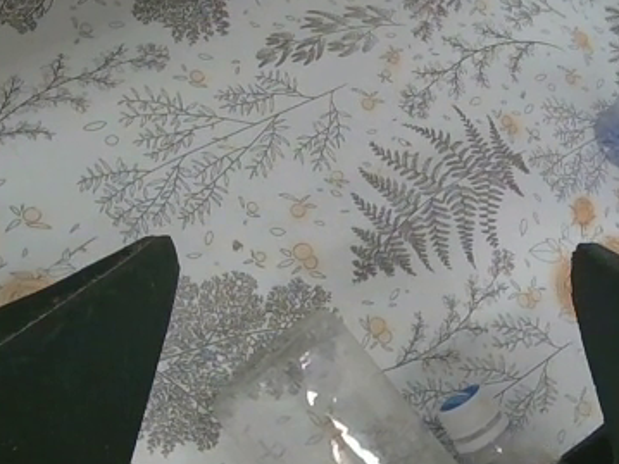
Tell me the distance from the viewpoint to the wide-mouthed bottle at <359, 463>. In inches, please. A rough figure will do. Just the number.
13
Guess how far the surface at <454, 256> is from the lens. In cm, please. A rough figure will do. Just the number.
42
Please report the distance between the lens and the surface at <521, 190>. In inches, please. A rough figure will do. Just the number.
18
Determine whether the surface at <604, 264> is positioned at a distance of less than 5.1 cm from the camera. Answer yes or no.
No
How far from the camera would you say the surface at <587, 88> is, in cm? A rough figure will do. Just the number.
49
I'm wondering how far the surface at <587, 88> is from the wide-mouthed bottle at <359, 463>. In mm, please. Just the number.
336
